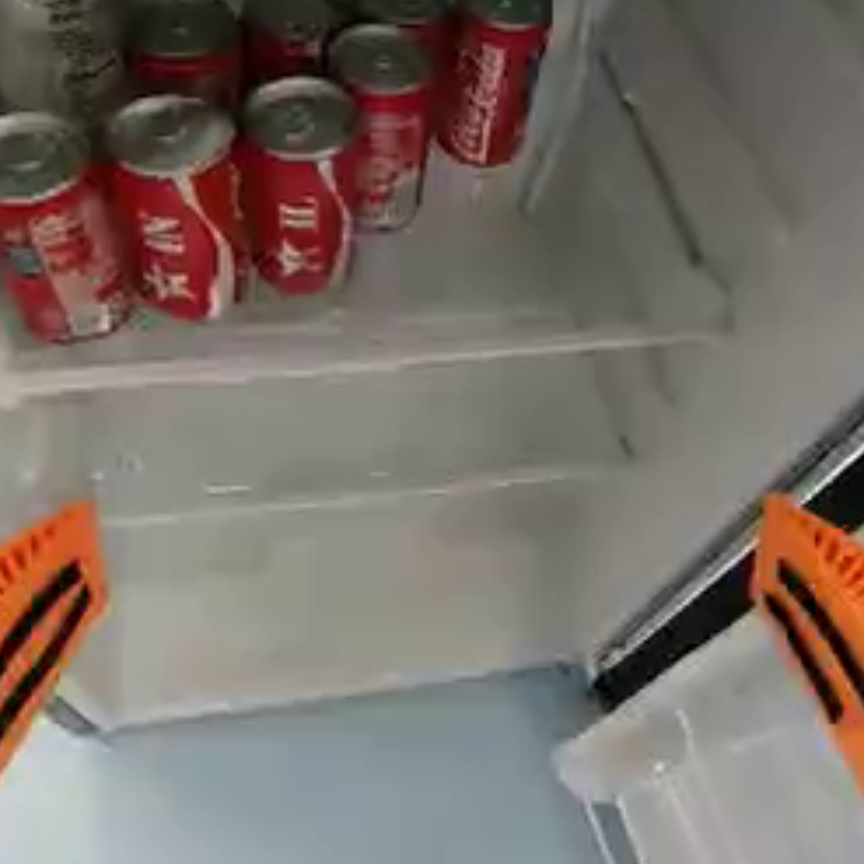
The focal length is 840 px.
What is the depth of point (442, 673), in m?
0.717
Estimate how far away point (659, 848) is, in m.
0.553
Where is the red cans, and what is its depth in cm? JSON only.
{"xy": [176, 208], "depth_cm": 36.9}
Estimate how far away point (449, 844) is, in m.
0.647
